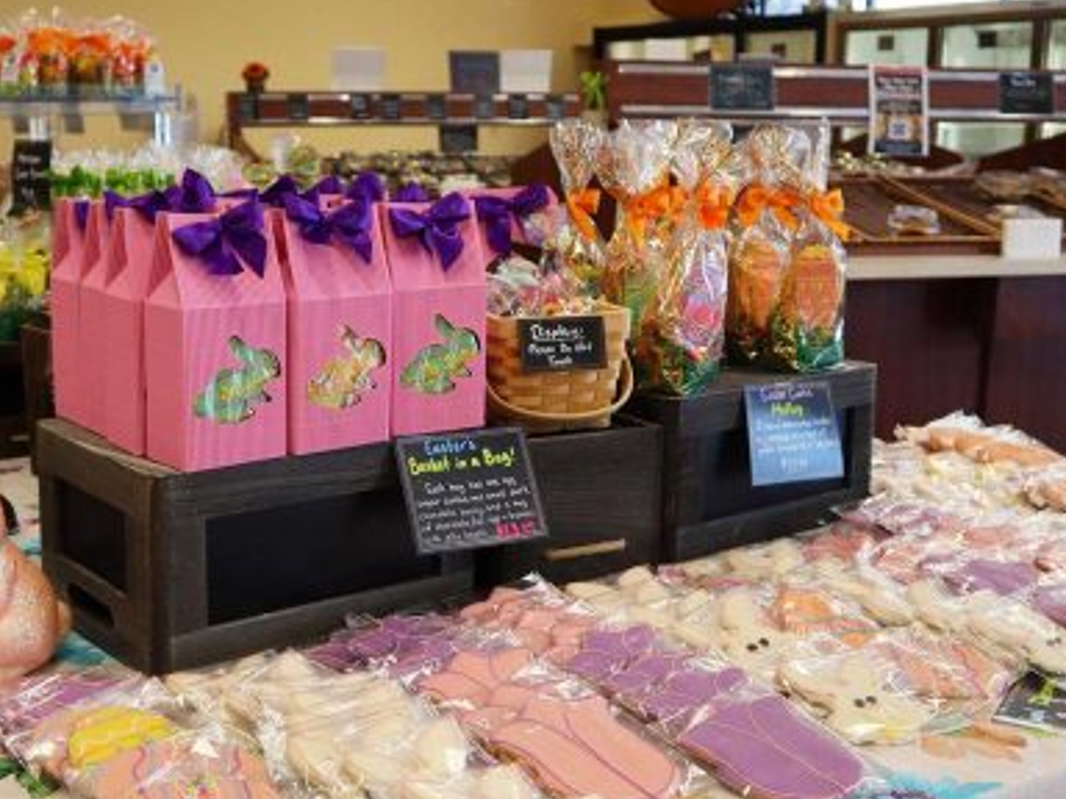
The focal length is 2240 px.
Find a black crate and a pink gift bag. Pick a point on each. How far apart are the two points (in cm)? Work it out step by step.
Black crate: at (226, 547), depth ≈ 179.0 cm
Pink gift bag: at (215, 345), depth ≈ 171.2 cm
Difference across the image ≈ 15.7 cm
Depth difference = 179.0 - 171.2 = 7.8 cm
Straight-line distance = sqrt(difference across the image^2 + depth difference^2) = sqrt(15.7^2 + 7.8^2) = 17.5 cm
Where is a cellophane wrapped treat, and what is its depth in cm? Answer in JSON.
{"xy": [689, 267], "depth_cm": 203.4}
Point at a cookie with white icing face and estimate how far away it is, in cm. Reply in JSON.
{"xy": [856, 697], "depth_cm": 169.4}
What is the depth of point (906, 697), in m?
1.711
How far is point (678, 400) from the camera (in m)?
2.008
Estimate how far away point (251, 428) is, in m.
1.748
